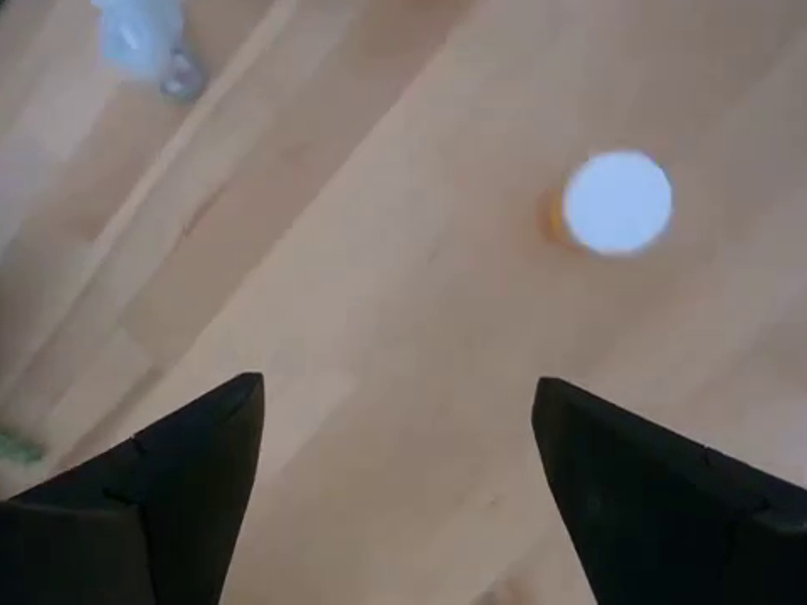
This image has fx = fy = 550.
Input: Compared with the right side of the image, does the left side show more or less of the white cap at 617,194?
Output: less
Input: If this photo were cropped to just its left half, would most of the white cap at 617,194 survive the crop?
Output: no
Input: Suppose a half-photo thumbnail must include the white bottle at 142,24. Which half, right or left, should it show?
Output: left
